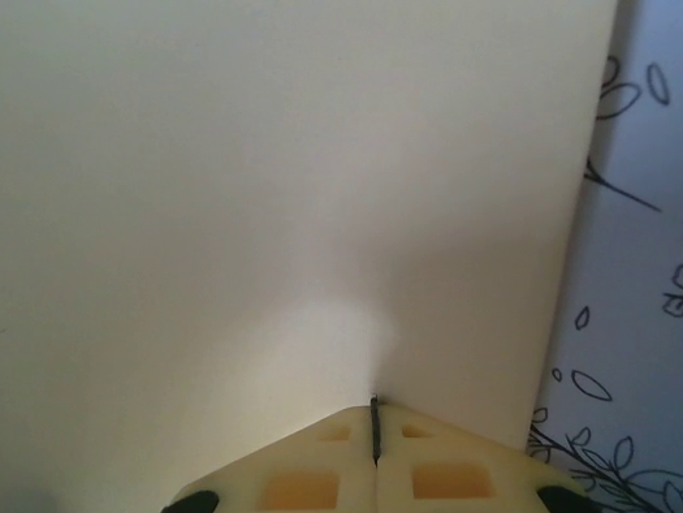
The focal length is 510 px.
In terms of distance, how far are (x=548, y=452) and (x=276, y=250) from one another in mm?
50

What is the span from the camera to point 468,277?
6.8cm

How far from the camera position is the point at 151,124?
79mm

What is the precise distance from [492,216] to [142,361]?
0.238 feet

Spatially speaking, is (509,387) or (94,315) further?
(94,315)

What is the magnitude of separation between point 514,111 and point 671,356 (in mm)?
32

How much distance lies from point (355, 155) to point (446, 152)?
0.014 meters

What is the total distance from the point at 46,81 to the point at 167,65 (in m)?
0.022

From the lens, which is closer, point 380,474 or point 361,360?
point 380,474

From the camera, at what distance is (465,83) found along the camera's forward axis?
0.057m

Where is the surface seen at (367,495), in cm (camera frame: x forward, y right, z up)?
(6.3, 0.3, -2.9)

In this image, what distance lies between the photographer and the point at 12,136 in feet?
0.285

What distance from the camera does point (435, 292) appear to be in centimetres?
7.3

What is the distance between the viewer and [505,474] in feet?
0.217

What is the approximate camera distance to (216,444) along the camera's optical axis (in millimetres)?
104

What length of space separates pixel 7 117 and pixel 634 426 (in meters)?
0.104

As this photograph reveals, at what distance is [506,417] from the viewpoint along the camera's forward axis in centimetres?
7.4

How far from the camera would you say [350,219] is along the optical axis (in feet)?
0.249

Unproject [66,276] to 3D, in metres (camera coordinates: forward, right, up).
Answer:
(0.096, -0.050, -0.004)

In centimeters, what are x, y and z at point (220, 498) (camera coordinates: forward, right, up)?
(6.4, -1.5, -2.9)
